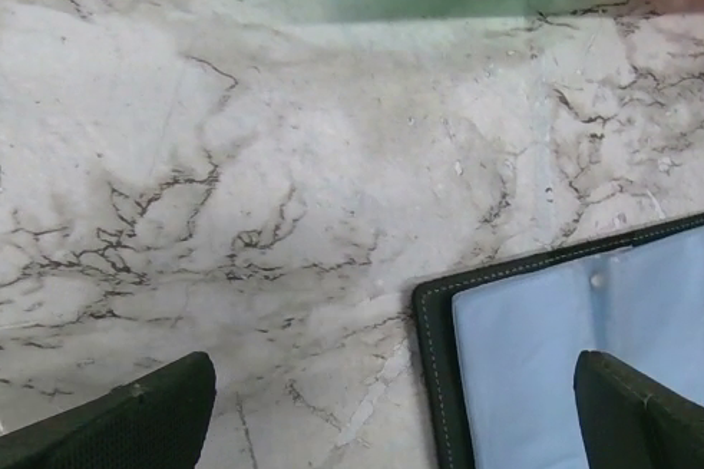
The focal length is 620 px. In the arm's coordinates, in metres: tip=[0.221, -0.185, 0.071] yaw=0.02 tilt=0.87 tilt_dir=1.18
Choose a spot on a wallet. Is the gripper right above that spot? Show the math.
Wallet: pixel (627, 294)
Spot straight below the gripper: (319, 328)
Gap right in the picture ≈ 0.123 m
Gap up in the picture ≈ 0.006 m
Picture right, in the arm's axes = (cos(yaw), sin(yaw)) = (cos(0.02), sin(0.02)) = (1.000, 0.020)
Picture up, in the arm's axes = (-sin(yaw), cos(yaw)) = (-0.020, 1.000)
Move = gap right × picture right + gap up × picture up = 0.123 × (1.000, 0.020) + 0.006 × (-0.020, 1.000) = (0.123, 0.008) m
New position = tip + move = (0.221, -0.185) + (0.123, 0.008) = (0.344, -0.177) m
Distance to move = √(0.123² + 0.008²) = 0.123 m
Lined up (within 0.02 m)? 0.123 ≥ 0.02, so no
